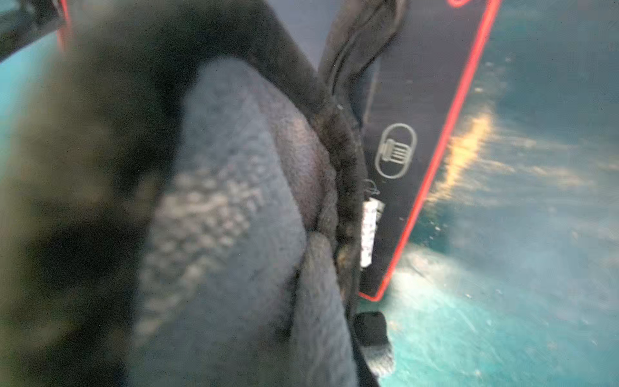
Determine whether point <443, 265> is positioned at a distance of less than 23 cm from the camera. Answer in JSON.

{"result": true}

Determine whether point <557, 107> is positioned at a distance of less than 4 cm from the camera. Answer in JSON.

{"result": false}

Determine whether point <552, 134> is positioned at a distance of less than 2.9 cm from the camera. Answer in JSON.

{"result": false}

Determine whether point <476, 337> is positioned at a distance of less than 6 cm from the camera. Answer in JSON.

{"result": false}

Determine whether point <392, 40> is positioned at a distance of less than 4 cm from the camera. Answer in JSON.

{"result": false}

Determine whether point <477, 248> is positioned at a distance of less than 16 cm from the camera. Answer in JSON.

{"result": true}

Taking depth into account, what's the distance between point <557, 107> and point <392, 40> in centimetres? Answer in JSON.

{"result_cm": 5.7}

